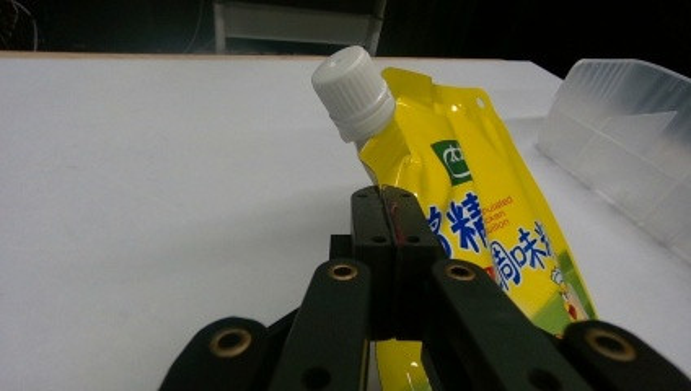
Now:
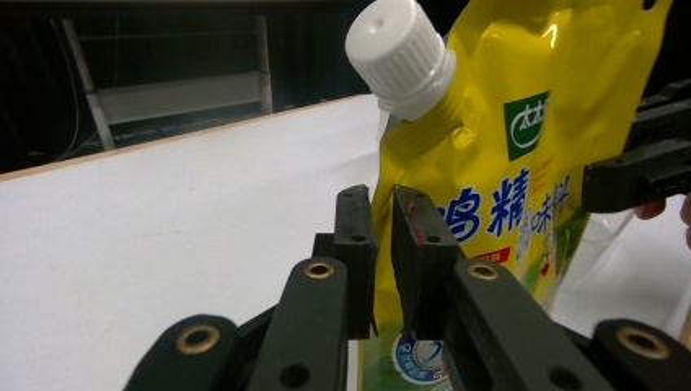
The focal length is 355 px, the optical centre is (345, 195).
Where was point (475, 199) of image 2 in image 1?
moved
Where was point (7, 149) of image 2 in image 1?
[140, 38]
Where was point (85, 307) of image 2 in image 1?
[295, 178]
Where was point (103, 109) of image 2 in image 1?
[225, 20]
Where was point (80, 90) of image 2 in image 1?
out of view
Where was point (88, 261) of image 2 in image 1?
[289, 143]
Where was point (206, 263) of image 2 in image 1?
hidden
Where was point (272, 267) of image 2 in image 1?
hidden
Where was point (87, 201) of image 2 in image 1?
[275, 93]
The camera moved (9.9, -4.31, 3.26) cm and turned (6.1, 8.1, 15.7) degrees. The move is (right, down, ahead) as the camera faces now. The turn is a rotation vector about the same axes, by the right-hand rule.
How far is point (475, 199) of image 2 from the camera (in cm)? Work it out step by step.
In image 1: it moved, so can't triangulate
Estimated depth: about 11.1 cm
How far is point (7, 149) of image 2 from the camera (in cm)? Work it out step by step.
In image 1: (140, 38)
Lens distortion: small
Without the rotation = (140, 38) rotated by (-6.1, -8.1, -15.7) degrees = (42, 139)
Disparity in x = 42 - 7 = 35 px
Pixels from centre = 42 - 345 = -303 px
Depth = (focal length * move right - pixels from centre * move ahead) / disparity = (355 * 9.9 - (-303) * 3.26) / 35 = (3514.5 - (-987.78)) / 35 = 4502.28 / 35 = 128.6 cm
